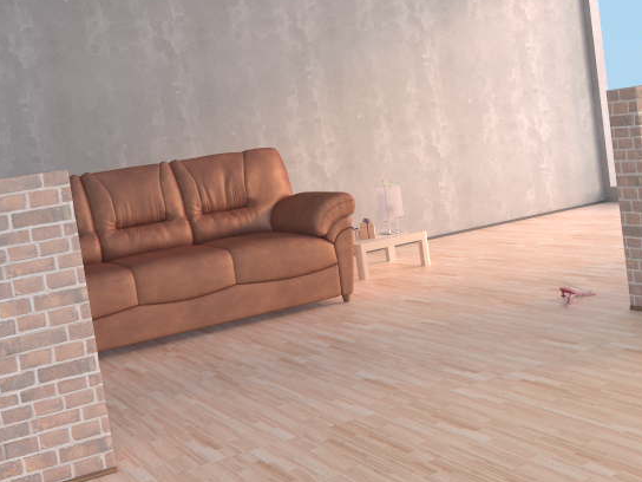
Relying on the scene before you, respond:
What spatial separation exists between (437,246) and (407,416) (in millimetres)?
4294

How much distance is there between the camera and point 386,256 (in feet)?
25.1

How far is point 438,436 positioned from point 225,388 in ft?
4.48

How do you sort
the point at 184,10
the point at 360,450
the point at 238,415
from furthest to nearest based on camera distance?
1. the point at 184,10
2. the point at 238,415
3. the point at 360,450

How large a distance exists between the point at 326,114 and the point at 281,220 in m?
1.75

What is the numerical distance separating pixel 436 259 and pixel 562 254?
971 millimetres

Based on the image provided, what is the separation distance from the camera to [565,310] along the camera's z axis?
16.9ft

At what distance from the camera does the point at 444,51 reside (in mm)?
8472

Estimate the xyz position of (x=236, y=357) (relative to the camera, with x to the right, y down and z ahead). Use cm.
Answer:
(-41, 57, 522)

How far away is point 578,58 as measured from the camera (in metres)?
9.08

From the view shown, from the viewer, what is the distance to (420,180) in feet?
27.7

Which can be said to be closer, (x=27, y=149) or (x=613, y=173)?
(x=27, y=149)

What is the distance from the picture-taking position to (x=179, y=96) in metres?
7.53

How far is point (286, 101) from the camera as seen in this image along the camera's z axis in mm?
7891

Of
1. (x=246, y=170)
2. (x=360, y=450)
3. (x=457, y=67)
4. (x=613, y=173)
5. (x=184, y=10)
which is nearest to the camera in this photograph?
(x=360, y=450)

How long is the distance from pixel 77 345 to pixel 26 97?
3.85 m

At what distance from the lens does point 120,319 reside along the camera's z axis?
5650 millimetres

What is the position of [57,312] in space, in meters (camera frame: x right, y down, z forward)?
(-0.88, 0.24, 3.60)

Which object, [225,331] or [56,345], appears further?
[225,331]

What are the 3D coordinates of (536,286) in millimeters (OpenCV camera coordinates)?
(1221, 258, 5877)

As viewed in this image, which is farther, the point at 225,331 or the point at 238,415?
the point at 225,331

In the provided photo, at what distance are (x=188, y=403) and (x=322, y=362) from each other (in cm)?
69

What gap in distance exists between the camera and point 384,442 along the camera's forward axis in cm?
357
